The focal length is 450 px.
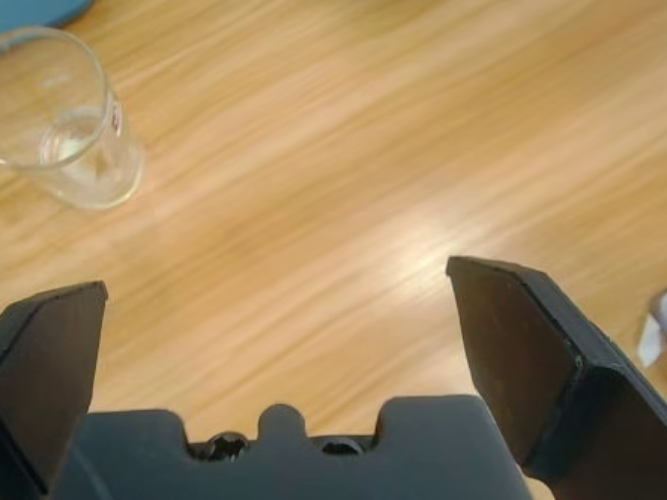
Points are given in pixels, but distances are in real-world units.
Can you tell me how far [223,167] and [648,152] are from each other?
0.298 meters

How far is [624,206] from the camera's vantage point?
34.0cm

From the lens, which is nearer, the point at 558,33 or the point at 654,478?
the point at 654,478

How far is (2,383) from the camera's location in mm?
70

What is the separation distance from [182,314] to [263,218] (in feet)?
0.276

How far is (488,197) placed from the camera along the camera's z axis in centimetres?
32.7

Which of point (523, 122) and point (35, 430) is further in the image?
point (523, 122)

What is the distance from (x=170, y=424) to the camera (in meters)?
0.053

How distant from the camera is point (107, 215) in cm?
28.8

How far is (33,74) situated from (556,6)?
0.351m

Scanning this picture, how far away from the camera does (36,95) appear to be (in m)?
0.285

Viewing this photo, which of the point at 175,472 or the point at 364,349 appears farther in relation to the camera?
the point at 364,349

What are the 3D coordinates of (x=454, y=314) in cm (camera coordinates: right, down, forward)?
(8.2, 4.4, 31.0)

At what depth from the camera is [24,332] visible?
0.260 feet

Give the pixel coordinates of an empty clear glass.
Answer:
[54, 117]

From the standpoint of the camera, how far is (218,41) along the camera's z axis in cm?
31.7

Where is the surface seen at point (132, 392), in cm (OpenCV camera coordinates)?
(-13.1, 9.3, 27.1)

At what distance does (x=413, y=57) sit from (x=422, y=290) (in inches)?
6.31
